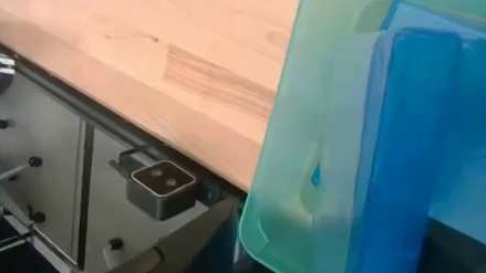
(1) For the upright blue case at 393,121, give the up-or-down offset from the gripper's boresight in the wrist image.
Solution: up by 3.5 centimetres
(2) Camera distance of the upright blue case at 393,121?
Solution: 7.6 centimetres
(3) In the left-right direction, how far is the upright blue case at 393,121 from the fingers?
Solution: right by 1.3 centimetres
